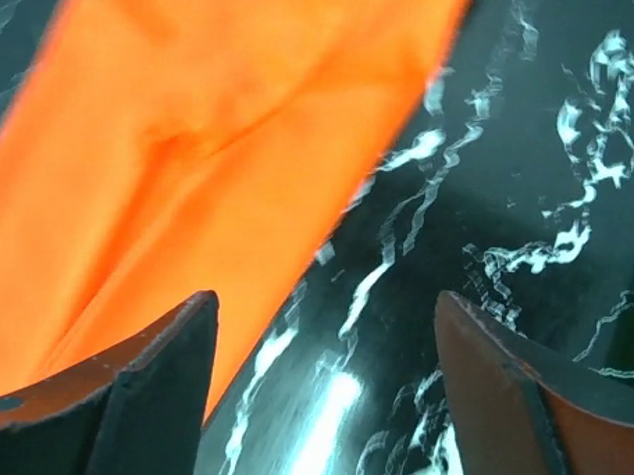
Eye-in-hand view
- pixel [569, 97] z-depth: 33.7 cm.
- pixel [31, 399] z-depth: 7.9 cm.
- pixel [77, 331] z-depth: 34.2 cm.
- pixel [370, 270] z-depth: 34.1 cm.
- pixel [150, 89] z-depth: 35.9 cm.
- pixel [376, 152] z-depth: 34.3 cm.
